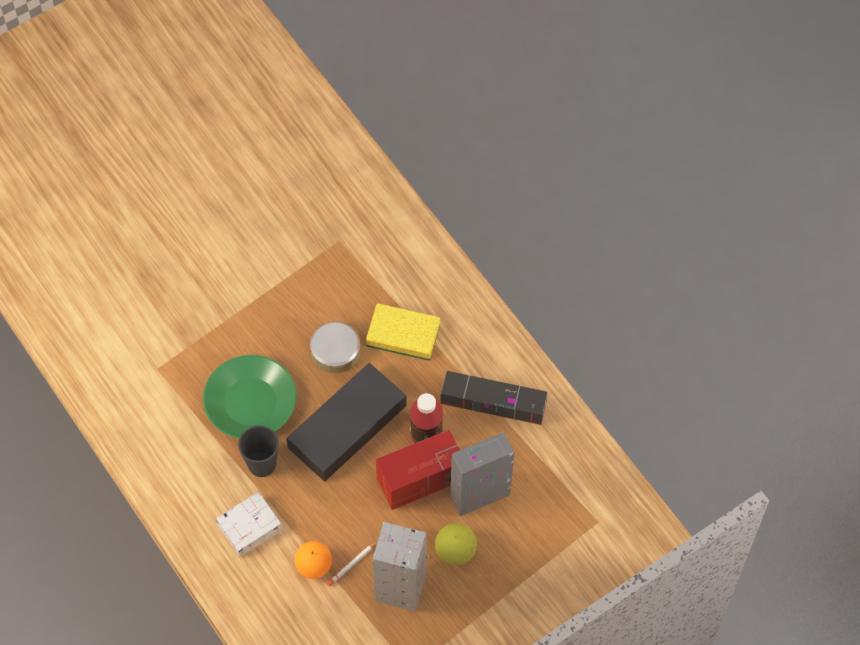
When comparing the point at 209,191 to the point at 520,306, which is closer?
the point at 209,191

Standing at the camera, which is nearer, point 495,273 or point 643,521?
point 643,521

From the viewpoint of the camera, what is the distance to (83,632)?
3.94 m

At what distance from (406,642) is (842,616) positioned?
106.1 centimetres

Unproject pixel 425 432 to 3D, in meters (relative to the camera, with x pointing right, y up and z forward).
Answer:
(-0.008, -0.181, 3.403)

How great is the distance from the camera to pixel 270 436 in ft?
11.14

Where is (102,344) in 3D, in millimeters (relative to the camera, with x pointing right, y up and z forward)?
(-564, -38, 3546)

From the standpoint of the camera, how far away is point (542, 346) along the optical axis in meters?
4.22

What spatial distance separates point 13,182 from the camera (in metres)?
3.69

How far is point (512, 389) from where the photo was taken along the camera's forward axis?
3.47 m

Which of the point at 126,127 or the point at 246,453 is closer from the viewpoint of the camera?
the point at 246,453

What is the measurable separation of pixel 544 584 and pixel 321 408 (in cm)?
47.2

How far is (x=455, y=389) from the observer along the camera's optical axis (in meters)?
3.46

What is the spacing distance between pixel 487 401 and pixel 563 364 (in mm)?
772

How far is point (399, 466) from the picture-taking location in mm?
3358

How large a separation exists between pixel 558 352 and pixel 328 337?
829 millimetres

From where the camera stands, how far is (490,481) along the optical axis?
3325 millimetres

